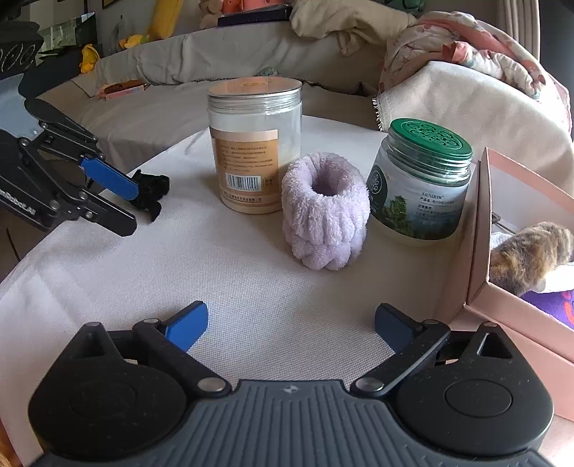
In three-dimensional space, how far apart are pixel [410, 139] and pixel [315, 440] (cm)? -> 17.1 centimetres.
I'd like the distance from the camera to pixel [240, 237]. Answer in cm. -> 20.3 centimetres.
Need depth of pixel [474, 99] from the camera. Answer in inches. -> 10.0 inches.
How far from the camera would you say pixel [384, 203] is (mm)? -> 184 millimetres.
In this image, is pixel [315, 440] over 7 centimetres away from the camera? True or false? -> False.
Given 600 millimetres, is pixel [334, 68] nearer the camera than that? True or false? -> False.
